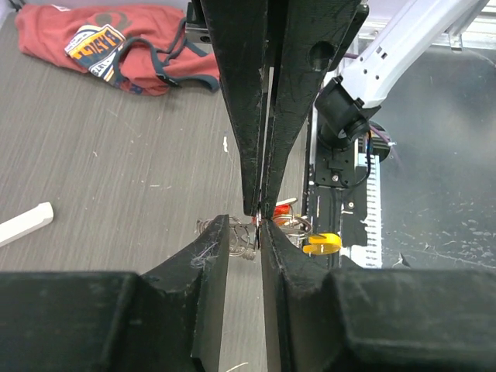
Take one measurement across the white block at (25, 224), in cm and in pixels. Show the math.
True size ~ 3.5 cm
Endpoints: (20, 214), (29, 233)
Apparent size = sqrt((29 - 20)**2 + (233 - 214)**2) = 21 px
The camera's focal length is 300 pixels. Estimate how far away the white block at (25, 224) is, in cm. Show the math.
Distance = focal length * true size / apparent size = 300 * 3.5 / 21 = 50.0 cm
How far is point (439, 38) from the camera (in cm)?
65.3
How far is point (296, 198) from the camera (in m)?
0.537
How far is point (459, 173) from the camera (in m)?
0.547
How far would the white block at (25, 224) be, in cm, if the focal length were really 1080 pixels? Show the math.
Distance = focal length * true size / apparent size = 1080 * 3.5 / 21 = 180.0 cm
